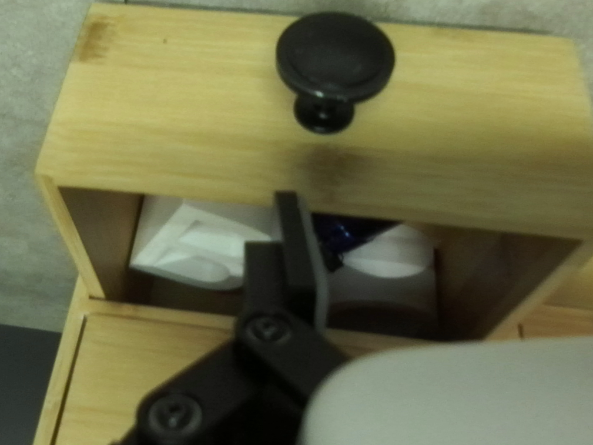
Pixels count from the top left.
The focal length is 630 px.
[request] How far is point (570, 380) from me, looking through this camera? Use a full sentence.
[reply] The z-distance from the camera to point (570, 380) is 82 millimetres.
[request] Is the drawer at pixel (179, 111) nearer to the camera than point (7, 133), or the other way round? Use a full sentence.
[reply] Checking point (7, 133) against the drawer at pixel (179, 111), the one with less depth is the drawer at pixel (179, 111).
[request] Of point (261, 69) and point (333, 248), which one is farther from the camera? Use a full sentence.
[reply] Of point (333, 248) and point (261, 69), the one farther from the camera is point (333, 248).
